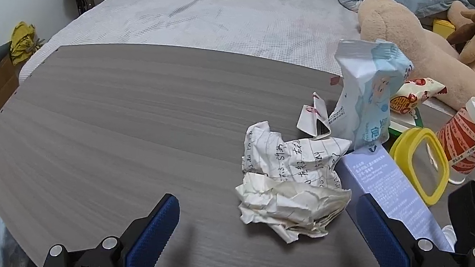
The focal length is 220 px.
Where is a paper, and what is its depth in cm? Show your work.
Position in the image: (293, 208)
Opposite edges: (284, 240), (295, 181)
Size in the image = sqrt((295 - 284)^2 + (240 - 181)^2) = 60 px
Real size: about 3.4 cm
Depth = focal length * real size / size in the image = 220 * 3.4 / 60 = 12.5 cm
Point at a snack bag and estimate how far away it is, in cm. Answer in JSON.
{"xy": [375, 69], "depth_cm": 11.0}
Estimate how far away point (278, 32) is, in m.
0.544
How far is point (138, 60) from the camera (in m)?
0.245
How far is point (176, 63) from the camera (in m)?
0.244
